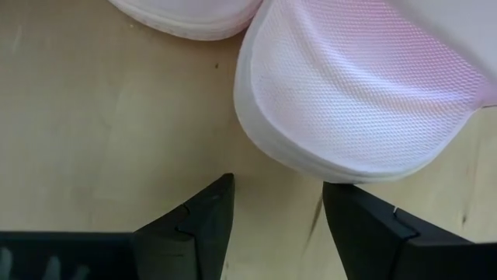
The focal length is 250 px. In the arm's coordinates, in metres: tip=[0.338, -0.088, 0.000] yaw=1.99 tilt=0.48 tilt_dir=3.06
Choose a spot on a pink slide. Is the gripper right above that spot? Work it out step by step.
Pink slide: pixel (365, 101)
Where the gripper would land: (271, 185)
Offset right in the image: about 0.016 m
Offset up in the image: about 0.029 m
Image right, in the arm's axes = (cos(yaw), sin(yaw)) = (cos(1.99), sin(1.99)) = (-0.407, 0.913)
Image up, in the arm's axes = (-sin(yaw), cos(yaw)) = (-0.913, -0.407)
Move = offset right * image right + offset up * image up = 0.016 * (-0.407, 0.913) + 0.029 * (-0.913, -0.407) = (-0.033, 0.003) m
Target = tip + move = (0.338, -0.088) + (-0.033, 0.003) = (0.305, -0.085) m
Length of the move = sqrt((-0.033)^2 + 0.003^2) = 0.033 m
Lined up (within 0.02 m)? 0.033 >= 0.02, so no
